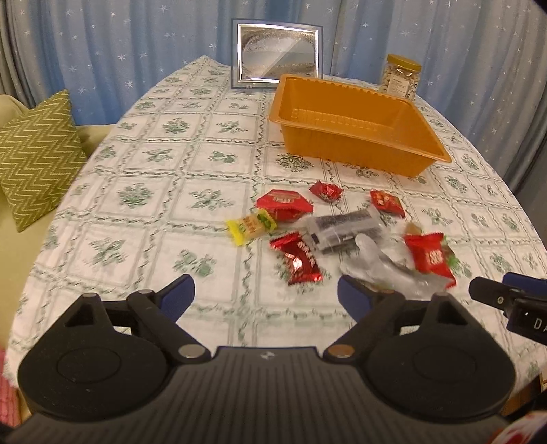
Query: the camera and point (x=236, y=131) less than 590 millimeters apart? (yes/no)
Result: Yes
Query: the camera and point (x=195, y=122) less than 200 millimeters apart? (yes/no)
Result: No
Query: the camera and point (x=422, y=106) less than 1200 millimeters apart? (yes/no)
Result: Yes
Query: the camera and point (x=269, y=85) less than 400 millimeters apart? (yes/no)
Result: No
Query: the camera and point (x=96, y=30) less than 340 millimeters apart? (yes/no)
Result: No
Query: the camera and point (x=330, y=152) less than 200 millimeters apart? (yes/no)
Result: No
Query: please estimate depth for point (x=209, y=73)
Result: About 624 millimeters
